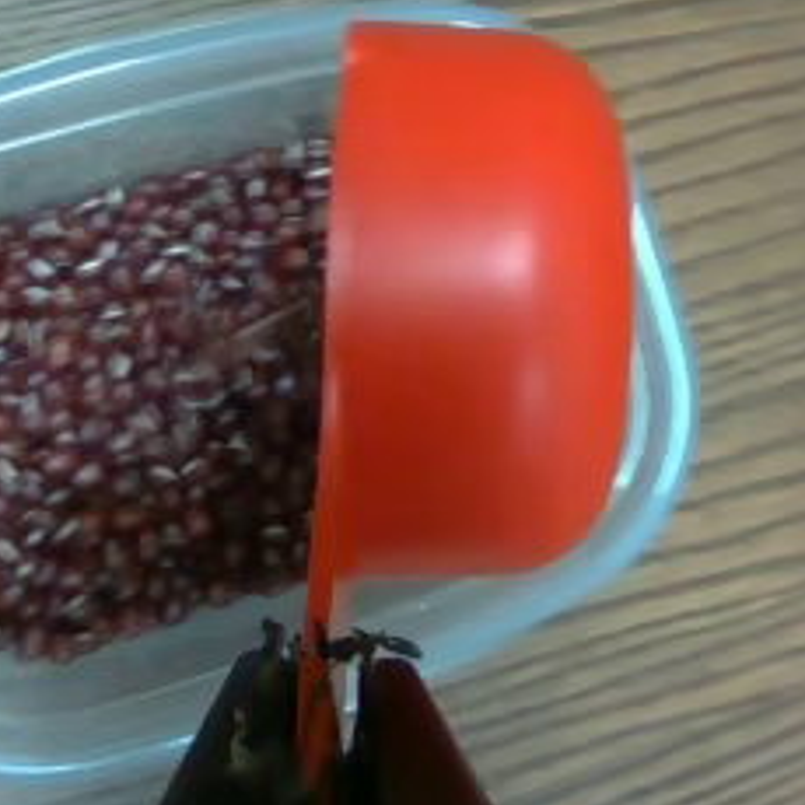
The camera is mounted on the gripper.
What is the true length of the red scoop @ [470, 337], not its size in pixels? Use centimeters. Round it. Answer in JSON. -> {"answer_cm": 6}
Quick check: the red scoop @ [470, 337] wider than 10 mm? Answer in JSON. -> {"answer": true}
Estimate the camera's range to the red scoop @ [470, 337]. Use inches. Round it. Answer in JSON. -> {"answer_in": 4}
